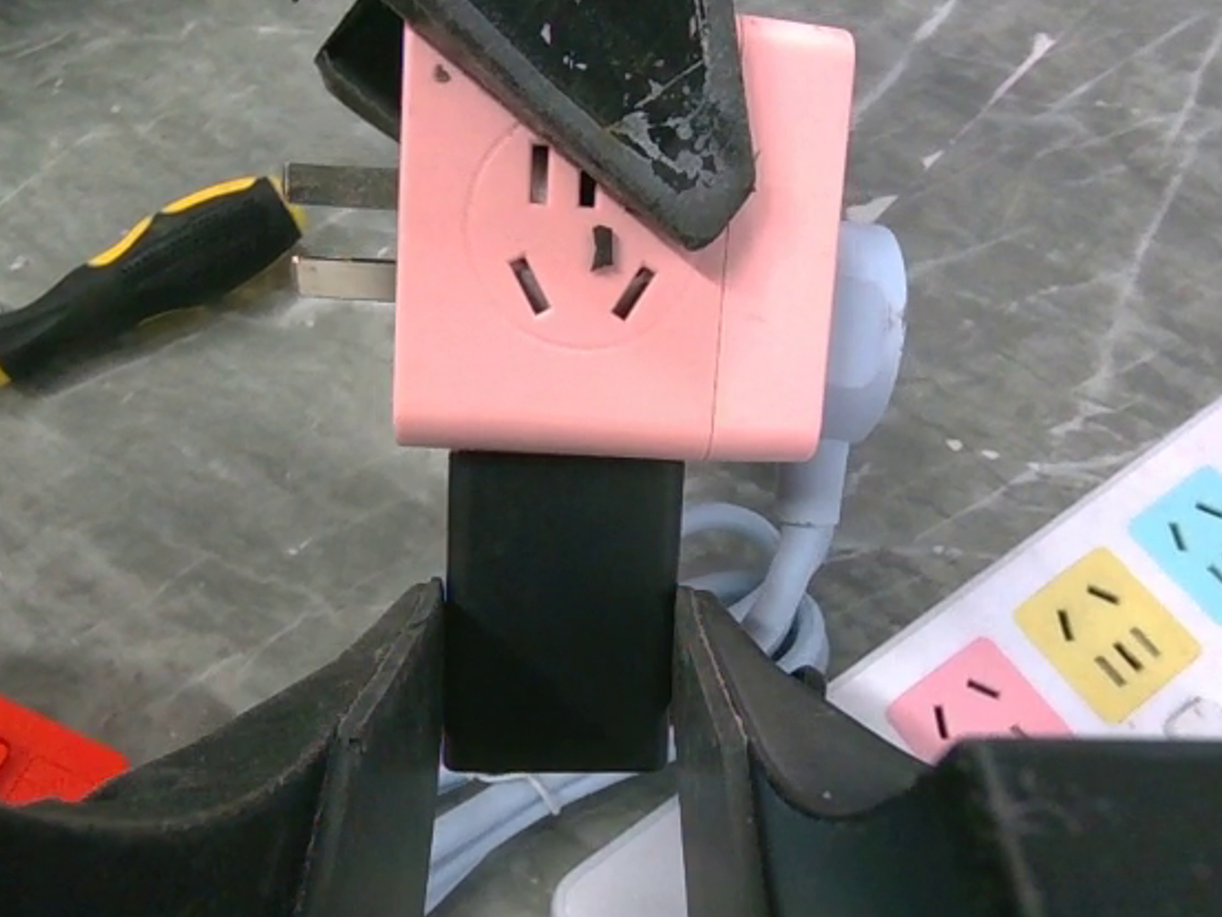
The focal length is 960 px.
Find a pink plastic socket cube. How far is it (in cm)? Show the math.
Location: (593, 341)
Edge pixels: (402, 225), (837, 243)
Size in the image = sqrt((837 - 402)^2 + (243 - 225)^2) = 435 px
Actual size ≈ 5.8 cm
Depth = focal length * actual size / size in the image = 960 * 5.8 / 435 = 12.8 cm
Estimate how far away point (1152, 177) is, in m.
0.340
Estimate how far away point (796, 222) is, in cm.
12.8
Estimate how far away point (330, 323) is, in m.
0.301
